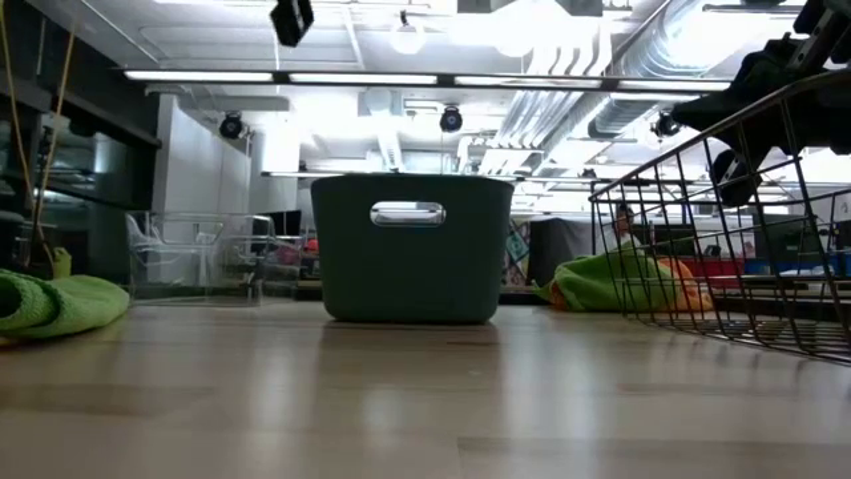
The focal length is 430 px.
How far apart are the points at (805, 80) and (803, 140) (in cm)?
4.9
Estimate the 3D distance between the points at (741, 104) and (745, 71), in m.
0.096
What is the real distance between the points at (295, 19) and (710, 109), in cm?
40.7
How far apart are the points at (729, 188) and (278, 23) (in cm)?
48.2
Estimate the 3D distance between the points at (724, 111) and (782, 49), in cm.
10.1
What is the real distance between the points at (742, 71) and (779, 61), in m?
0.038
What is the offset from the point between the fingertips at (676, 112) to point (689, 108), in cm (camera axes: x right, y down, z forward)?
0.7, -0.1, -0.7
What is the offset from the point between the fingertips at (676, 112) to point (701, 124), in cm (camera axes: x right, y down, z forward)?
1.8, 1.3, -0.7
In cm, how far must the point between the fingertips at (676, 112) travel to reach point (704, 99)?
2.4
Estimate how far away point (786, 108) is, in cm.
34.3
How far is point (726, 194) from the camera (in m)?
0.437
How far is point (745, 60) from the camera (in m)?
0.418
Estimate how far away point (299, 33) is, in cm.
46.1
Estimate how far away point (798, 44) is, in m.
0.378
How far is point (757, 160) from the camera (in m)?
0.400
